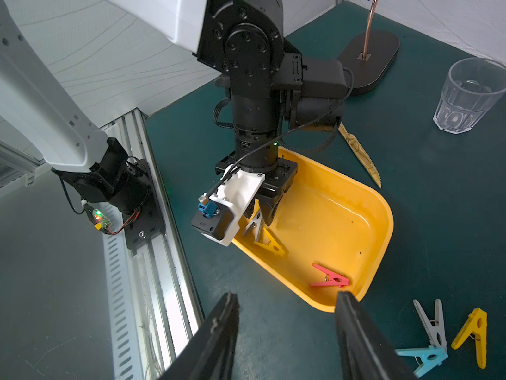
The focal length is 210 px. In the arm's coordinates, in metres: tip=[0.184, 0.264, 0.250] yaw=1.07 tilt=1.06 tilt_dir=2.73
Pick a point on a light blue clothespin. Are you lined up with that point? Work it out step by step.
Light blue clothespin: at (427, 357)
Where the gripper would land if it went straight down: (309, 331)
Error right in the image ≈ 0.137 m
Error up in the image ≈ -0.024 m
Image right, in the arm's axes = (cos(yaw), sin(yaw)) = (cos(1.07), sin(1.07)) = (0.480, 0.877)
Image up, in the arm's axes = (-sin(yaw), cos(yaw)) = (-0.877, 0.480)
Move = error right × image right + error up × image up = 0.137 × (0.480, 0.877) + (-0.024) × (-0.877, 0.480) = (0.087, 0.109) m
New position = tip + move = (0.184, 0.264) + (0.087, 0.109) = (0.271, 0.373) m
Distance to move = √(0.087² + 0.109²) = 0.139 m
Lined up (within 0.02 m)? 0.139 ≥ 0.02, so no
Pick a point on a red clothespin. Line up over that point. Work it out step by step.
Red clothespin: at (332, 277)
Where the gripper would land if it went straight down: (309, 331)
Error right in the image ≈ 0.037 m
Error up in the image ≈ 0.061 m
Image right, in the arm's axes = (cos(yaw), sin(yaw)) = (cos(1.07), sin(1.07)) = (0.480, 0.877)
Image up, in the arm's axes = (-sin(yaw), cos(yaw)) = (-0.877, 0.480)
Move = error right × image right + error up × image up = 0.037 × (0.480, 0.877) + 0.061 × (-0.877, 0.480) = (-0.036, 0.062) m
New position = tip + move = (0.184, 0.264) + (-0.036, 0.062) = (0.148, 0.326) m
Distance to move = √((-0.036)² + 0.062²) = 0.072 m
Lined up to begin with (within 0.02 m)? 0.072 ≥ 0.02, so no
